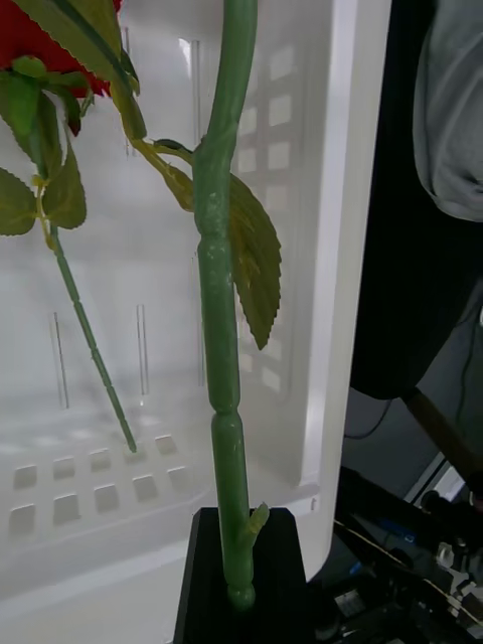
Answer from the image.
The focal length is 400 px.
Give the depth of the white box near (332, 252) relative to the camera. ~22.8 cm
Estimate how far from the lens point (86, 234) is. ~26.5 cm
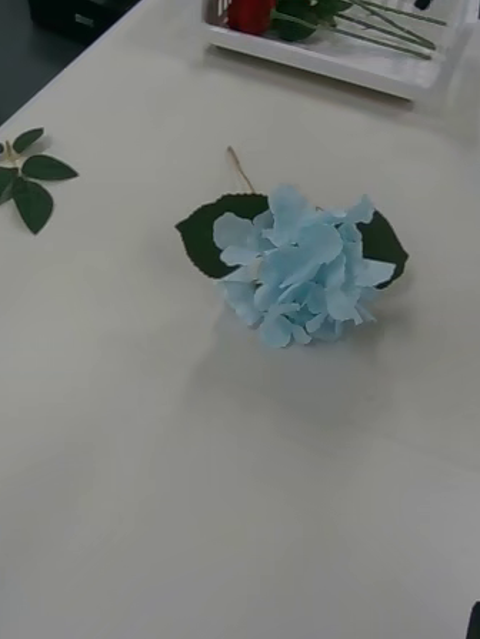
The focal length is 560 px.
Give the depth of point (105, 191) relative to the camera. ~59.6 cm
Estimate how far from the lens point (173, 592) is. ~35.9 cm
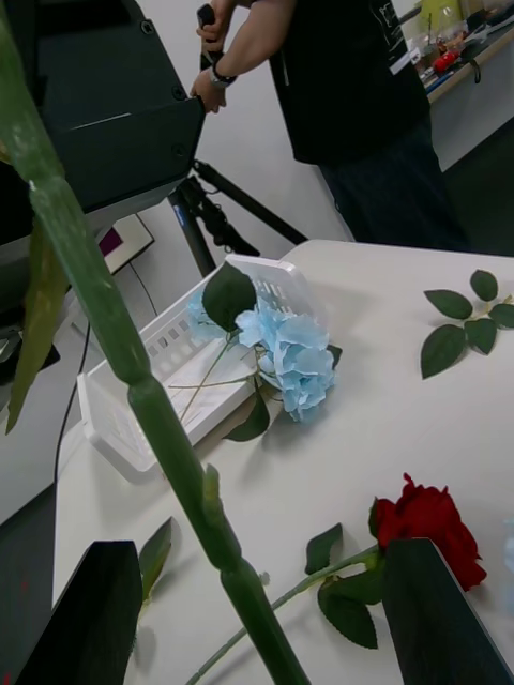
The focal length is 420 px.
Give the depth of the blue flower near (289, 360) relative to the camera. ~49.9 cm
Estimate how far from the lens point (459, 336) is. ~46.6 cm
